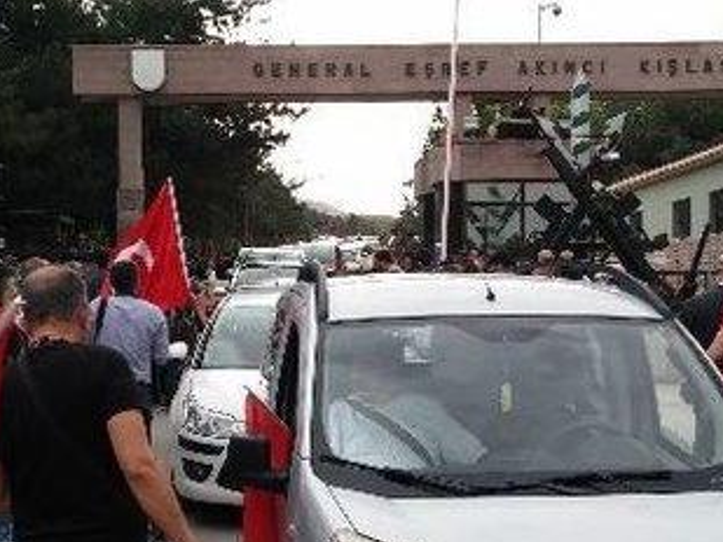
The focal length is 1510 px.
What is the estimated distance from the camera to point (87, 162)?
3769 centimetres

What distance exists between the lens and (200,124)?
41.7 metres

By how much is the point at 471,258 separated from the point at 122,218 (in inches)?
335

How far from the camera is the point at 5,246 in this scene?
3677 centimetres

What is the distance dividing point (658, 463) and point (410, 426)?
83 centimetres

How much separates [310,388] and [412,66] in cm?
2123

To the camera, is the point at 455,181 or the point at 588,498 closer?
the point at 588,498

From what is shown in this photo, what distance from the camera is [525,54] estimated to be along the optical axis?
26.4 meters

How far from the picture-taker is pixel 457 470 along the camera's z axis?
4.85 metres

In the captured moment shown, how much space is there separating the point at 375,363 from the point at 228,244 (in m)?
71.4

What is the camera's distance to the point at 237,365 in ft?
37.6

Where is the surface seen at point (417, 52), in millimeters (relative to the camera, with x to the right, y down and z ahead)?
(957, -3744, 26050)

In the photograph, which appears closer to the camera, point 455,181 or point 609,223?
point 609,223

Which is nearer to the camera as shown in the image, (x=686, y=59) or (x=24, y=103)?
(x=686, y=59)

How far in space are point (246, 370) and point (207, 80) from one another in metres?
15.6

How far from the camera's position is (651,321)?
5661 millimetres

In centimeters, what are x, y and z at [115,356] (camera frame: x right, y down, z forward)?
(-68, 24, 414)

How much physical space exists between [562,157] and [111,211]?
2763 centimetres

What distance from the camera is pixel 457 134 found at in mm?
28061

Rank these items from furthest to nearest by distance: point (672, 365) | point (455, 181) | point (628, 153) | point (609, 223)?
point (628, 153)
point (455, 181)
point (609, 223)
point (672, 365)

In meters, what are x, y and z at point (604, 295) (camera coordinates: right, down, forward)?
(0.94, 0.10, 5.89)

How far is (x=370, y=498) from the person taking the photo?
4573 millimetres

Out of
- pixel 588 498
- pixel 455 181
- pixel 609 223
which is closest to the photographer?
pixel 588 498
